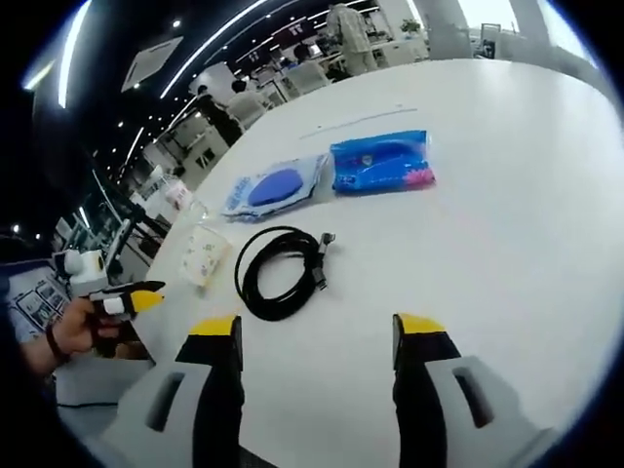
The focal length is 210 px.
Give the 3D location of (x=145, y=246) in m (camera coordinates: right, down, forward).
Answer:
(-1.561, 0.138, 1.414)

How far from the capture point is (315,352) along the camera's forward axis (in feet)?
0.510

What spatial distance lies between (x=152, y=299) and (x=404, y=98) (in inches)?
24.13

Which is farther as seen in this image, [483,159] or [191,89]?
[191,89]

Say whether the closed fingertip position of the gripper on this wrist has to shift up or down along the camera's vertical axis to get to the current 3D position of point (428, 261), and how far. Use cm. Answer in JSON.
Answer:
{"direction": "up", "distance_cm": 2.9}

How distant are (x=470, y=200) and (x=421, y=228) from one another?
6.6 centimetres

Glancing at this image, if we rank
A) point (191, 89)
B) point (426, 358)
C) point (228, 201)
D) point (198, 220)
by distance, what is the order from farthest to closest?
point (191, 89), point (198, 220), point (228, 201), point (426, 358)

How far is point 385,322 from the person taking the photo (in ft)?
0.479

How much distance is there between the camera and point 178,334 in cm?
24.5

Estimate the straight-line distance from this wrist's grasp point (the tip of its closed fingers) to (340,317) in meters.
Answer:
0.045

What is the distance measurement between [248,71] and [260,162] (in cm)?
357.0

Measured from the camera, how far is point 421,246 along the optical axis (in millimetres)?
171

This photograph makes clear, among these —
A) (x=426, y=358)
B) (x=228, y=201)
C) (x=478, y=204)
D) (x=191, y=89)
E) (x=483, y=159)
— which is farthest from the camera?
(x=191, y=89)

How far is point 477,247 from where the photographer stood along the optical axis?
0.460 feet

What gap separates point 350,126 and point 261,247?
0.308 m

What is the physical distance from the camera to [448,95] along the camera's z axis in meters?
0.321

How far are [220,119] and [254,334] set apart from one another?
149.90 inches

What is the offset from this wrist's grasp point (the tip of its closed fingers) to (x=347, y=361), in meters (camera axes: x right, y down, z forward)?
(0.014, 0.048, 0.012)

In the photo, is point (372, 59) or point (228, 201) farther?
point (372, 59)

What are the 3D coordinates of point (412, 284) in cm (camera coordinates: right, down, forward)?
(8.1, 4.4, 15.4)

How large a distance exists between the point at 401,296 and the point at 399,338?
0.252 ft

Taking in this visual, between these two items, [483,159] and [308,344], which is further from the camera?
[483,159]

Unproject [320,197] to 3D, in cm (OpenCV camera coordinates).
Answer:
(0.6, -4.7, 28.2)

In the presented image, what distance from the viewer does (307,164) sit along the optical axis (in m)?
0.331

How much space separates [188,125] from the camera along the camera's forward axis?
4.153 metres

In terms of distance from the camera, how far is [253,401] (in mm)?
143

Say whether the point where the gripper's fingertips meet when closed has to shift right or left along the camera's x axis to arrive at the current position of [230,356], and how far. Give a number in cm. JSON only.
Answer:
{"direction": "left", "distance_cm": 4.5}
